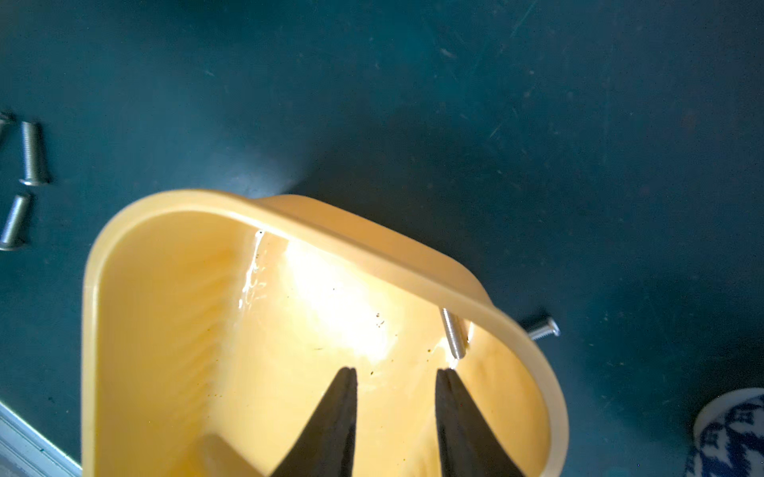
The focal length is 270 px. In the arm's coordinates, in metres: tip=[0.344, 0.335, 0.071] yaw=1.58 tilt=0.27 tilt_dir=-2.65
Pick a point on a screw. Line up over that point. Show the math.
Screw: at (547, 328)
Going straight down, the gripper lands at: (401, 312)
Gap right in the picture ≈ 0.076 m
Gap up in the picture ≈ -0.006 m
Picture right, in the arm's axes = (cos(yaw), sin(yaw)) = (cos(1.58), sin(1.58)) = (-0.009, 1.000)
Picture up, in the arm's axes = (-sin(yaw), cos(yaw)) = (-1.000, -0.009)
Move = gap right × picture right + gap up × picture up = 0.076 × (-0.009, 1.000) + (-0.006) × (-1.000, -0.009) = (0.005, 0.076) m
New position = tip + move = (0.344, 0.335) + (0.005, 0.076) = (0.349, 0.411) m
Distance to move = √(0.005² + 0.076²) = 0.076 m
Lined up already (within 0.02 m)? 0.076 ≥ 0.02, so no
